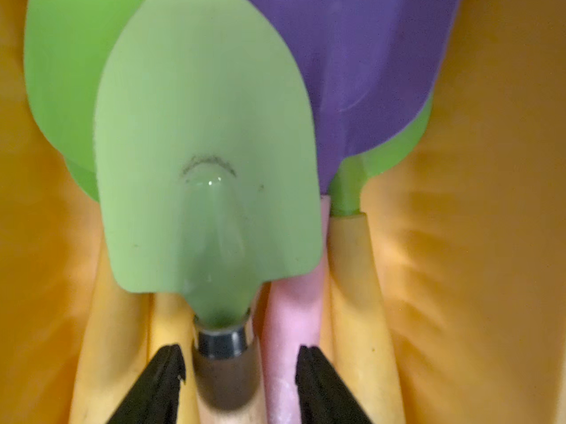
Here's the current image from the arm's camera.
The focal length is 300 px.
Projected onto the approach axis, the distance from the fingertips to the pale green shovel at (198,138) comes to 1.7 cm.
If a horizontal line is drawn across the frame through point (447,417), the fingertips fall above it.
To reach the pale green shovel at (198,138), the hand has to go left.
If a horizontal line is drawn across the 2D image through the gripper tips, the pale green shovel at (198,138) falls above it.
